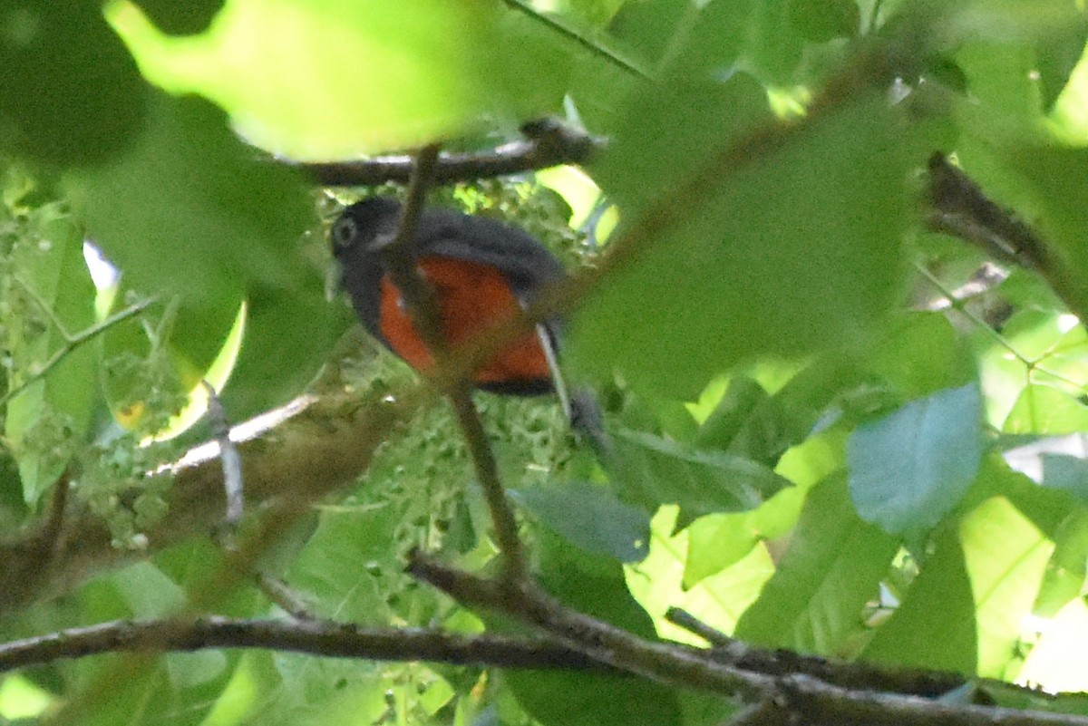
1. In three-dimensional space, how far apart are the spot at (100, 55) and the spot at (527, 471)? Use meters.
0.497 meters
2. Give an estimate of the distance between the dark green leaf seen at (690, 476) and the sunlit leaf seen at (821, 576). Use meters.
0.087 meters
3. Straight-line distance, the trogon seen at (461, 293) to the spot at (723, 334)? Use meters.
0.780 meters
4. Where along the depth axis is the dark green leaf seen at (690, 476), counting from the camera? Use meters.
0.895 meters
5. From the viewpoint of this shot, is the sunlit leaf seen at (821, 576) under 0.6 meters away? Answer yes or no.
No
